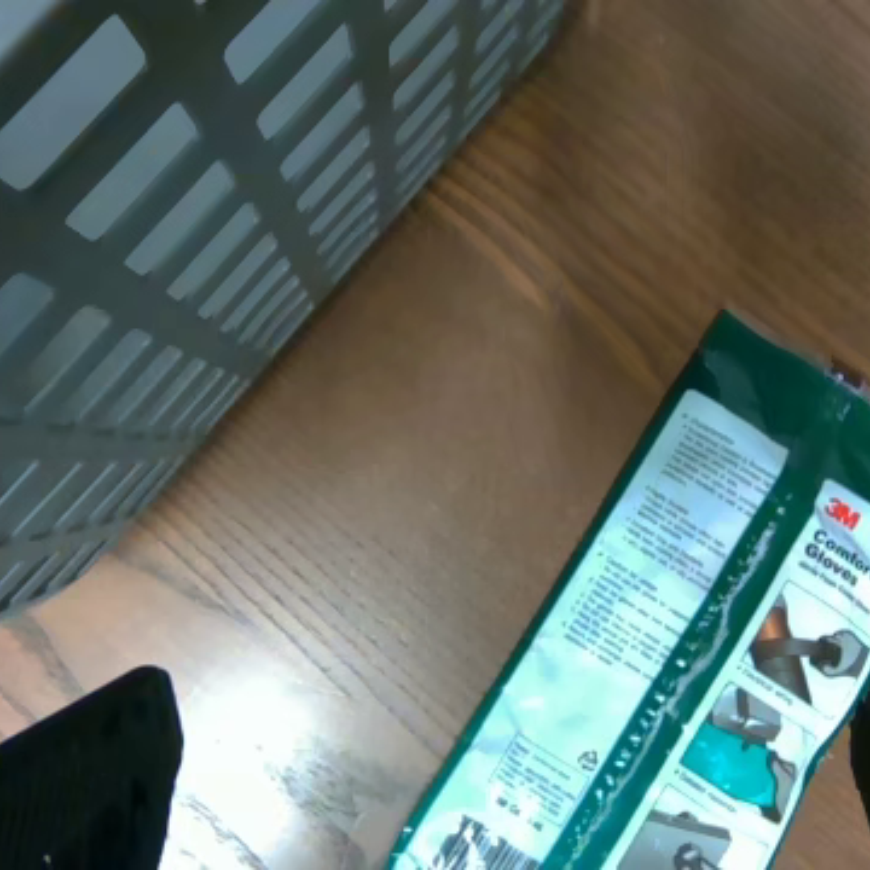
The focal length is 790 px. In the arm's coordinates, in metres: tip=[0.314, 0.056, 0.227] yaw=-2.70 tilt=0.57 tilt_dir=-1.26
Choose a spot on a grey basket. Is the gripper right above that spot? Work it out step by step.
Grey basket: at (3, 346)
Where the gripper would land: (462, 579)
Offset right in the picture: about -0.081 m
Offset up in the picture: about 0.051 m
Picture right, in the arm's axes = (cos(yaw), sin(yaw)) = (cos(-2.70), sin(-2.70)) = (-0.904, -0.427)
Picture up, in the arm's axes = (-sin(yaw), cos(yaw)) = (0.427, -0.904)
Move = offset right * picture right + offset up * picture up = -0.081 * (-0.904, -0.427) + 0.051 * (0.427, -0.904) = (0.095, -0.012) m
Goal = tip + move = (0.314, 0.056) + (0.095, -0.012) = (0.409, 0.044) m
Length of the move = sqrt(0.095^2 + (-0.012)^2) = 0.096 m
Lined up (within 0.02 m)? 0.096 >= 0.02, so no
